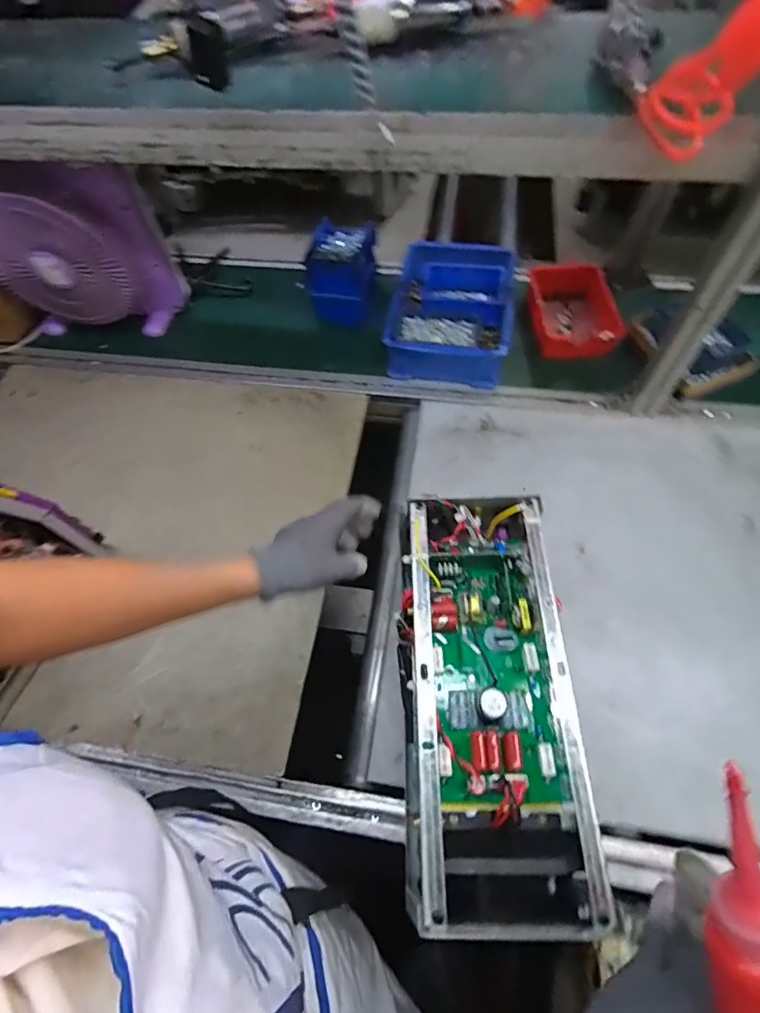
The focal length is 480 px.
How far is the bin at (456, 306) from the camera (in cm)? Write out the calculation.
Opposite edges: (451, 243), (451, 383)
Actual size ≈ 26.7 cm
Size in pixels = 383 - 243 = 140 px
Distance = focal length × actual size / size in pixels = 480 × 26.7 / 140 = 91.5 cm
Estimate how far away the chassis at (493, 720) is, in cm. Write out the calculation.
Opposite edges: (498, 497), (512, 941)
Actual size ≈ 37.8 cm
Size in pixels = √((512 - 498)² + (941 - 497)²) = 444 px
Distance = focal length × actual size / size in pixels = 480 × 37.8 / 444 = 40.9 cm
